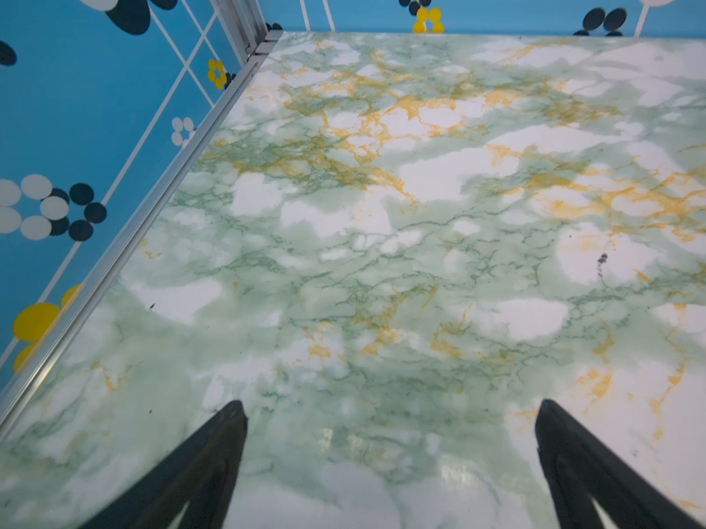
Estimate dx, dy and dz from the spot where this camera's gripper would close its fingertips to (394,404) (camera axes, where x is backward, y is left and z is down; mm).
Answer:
(-61, -12, 23)

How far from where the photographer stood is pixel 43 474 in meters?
0.180

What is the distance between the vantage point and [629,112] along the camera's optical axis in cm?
21.9

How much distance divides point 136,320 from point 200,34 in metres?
0.277

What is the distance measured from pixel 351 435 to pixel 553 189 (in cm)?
20.1

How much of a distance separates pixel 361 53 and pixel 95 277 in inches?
12.68

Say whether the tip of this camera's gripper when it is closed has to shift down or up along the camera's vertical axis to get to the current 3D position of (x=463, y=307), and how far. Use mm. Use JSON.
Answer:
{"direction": "up", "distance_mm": 21}

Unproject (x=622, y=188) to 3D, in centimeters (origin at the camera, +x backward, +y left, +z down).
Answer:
(-18.9, -19.2, -5.1)

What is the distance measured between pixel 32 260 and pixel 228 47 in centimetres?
26.6

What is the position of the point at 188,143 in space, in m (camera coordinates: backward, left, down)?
(-0.312, 0.163, -0.115)

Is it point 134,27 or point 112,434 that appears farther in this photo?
point 134,27

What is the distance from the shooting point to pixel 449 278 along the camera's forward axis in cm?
18.3

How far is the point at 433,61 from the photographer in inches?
11.74

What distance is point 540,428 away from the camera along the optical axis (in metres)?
0.089

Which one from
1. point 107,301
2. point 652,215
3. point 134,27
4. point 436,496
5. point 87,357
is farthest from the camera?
point 134,27

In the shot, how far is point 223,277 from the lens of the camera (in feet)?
0.711

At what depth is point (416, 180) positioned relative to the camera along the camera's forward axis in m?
0.225

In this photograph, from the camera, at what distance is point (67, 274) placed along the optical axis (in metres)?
0.246

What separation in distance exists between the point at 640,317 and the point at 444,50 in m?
0.298

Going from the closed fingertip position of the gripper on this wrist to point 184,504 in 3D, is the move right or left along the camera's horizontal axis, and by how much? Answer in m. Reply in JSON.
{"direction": "left", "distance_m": 0.050}

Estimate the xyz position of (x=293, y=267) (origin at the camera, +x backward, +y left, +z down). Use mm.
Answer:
(-209, 39, 1)

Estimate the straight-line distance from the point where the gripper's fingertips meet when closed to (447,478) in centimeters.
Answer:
7.3

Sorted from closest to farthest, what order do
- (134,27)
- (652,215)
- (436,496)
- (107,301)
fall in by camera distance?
(436,496) → (652,215) → (107,301) → (134,27)

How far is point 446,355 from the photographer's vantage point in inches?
6.44

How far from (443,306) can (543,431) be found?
92 millimetres

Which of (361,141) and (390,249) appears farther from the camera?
(361,141)

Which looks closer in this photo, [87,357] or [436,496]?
[436,496]
